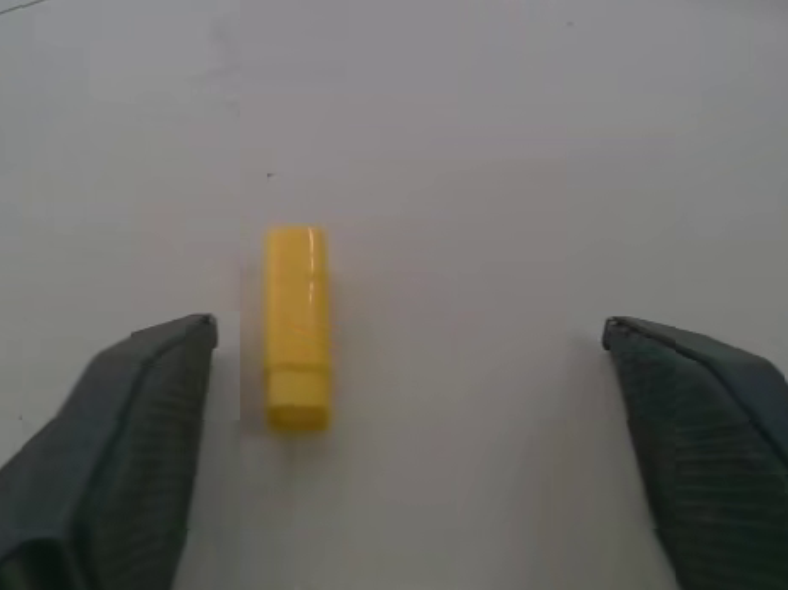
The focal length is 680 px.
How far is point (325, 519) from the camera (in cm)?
9.3
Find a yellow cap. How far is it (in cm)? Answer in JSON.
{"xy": [296, 325], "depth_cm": 9.2}
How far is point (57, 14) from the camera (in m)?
0.18
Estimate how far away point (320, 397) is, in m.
0.09
